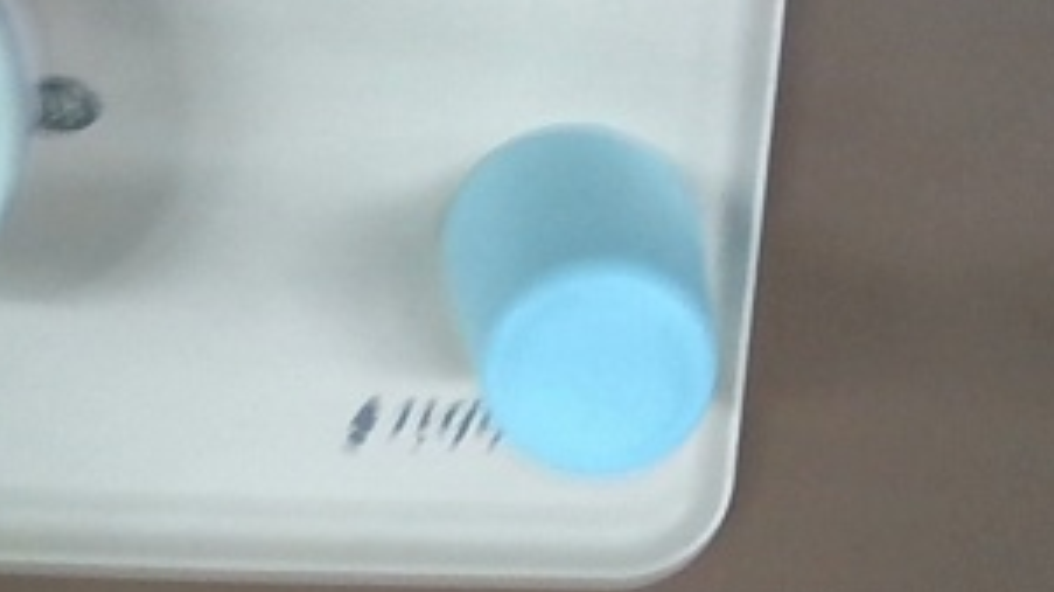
[request] To pick up the blue cup @ (572, 229), how wide is it across?
[reply] 6.0 centimeters
[request] For this image, determine the depth of the blue cup @ (572, 229).
[reply] 33.3 centimeters
